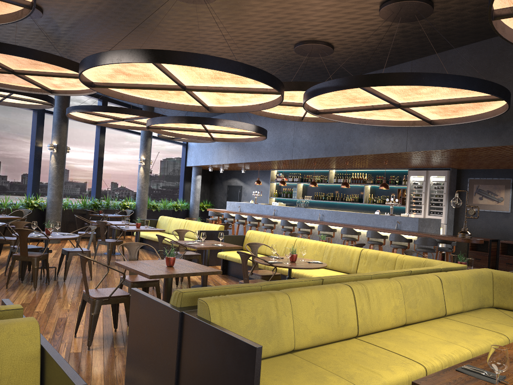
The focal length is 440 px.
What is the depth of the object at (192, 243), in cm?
745.7
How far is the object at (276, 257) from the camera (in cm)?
643.6
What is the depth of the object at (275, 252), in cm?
626.9
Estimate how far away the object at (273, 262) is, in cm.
596.3
